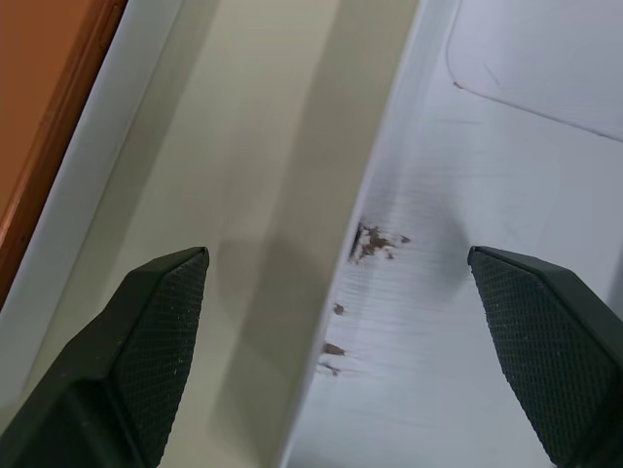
Judging by depth only, is the spot at (x=605, y=420) nearer to the viewer than the spot at (x=608, y=148)? Answer: Yes
What depth would a depth sensor at the camera report for the spot at (x=201, y=56)? No need to be exact. Answer: I'd say 12 cm.
Camera distance of the spot at (x=596, y=72)? No need to be exact. Answer: Looks like 11 cm.
Which is at less depth: the spot at (x=128, y=273) or the spot at (x=244, y=403)? Answer: The spot at (x=128, y=273) is closer.
does the spot at (x=227, y=356) exceed 5.5 cm in distance from the camera Answer: Yes
Report the point-to-point distance between the spot at (x=596, y=72) and the spot at (x=201, y=56). No need to be exact. Answer: The distance is about 12 cm.
